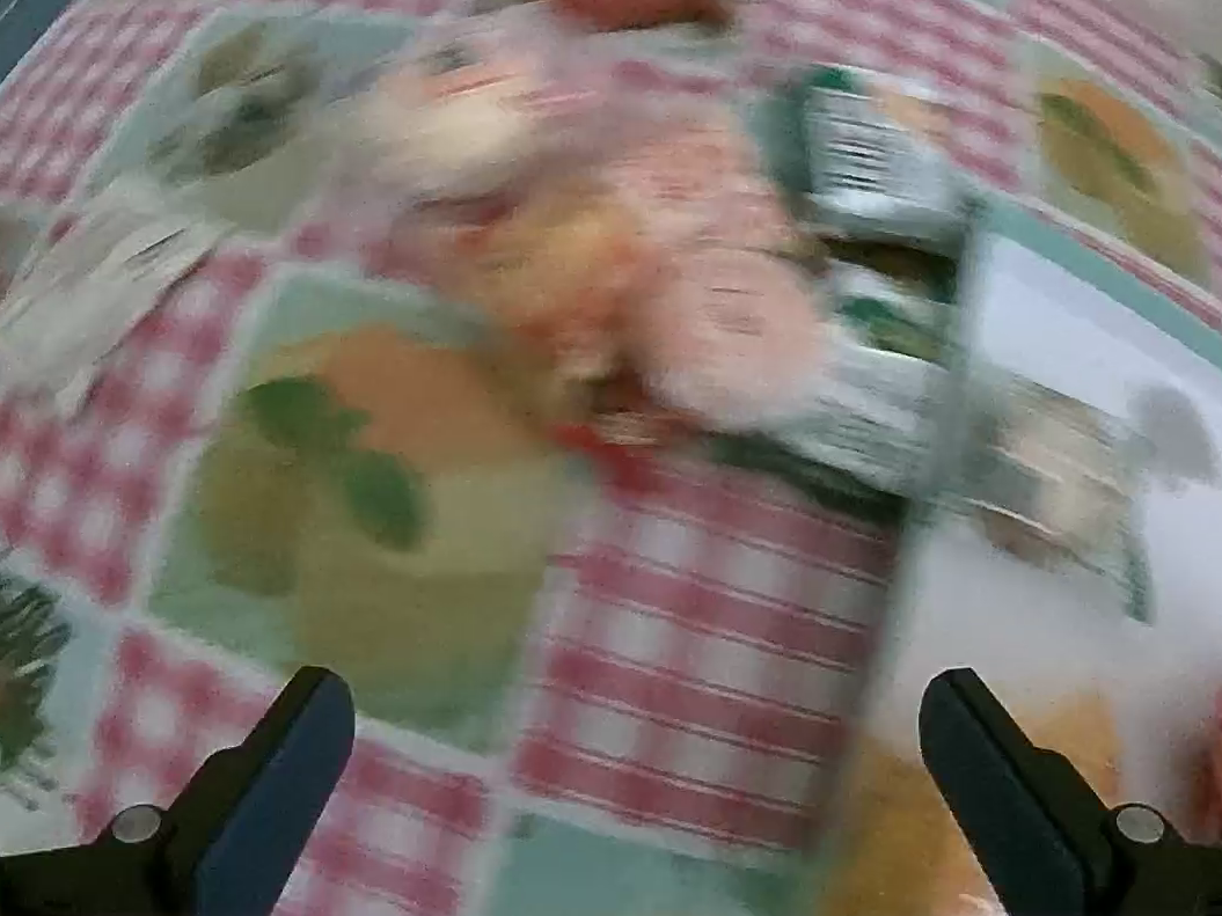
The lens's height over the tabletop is 18.7 cm.
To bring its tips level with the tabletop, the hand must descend 5.2 cm.
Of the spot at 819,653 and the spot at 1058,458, the spot at 1058,458 is higher.
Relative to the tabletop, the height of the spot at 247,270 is 0.0 cm.
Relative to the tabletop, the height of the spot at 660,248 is 3.1 cm.
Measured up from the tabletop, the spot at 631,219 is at 3.4 cm.
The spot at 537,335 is 2.4 cm above the tabletop.
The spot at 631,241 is 3.4 cm above the tabletop.
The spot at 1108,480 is 2.3 cm above the tabletop.
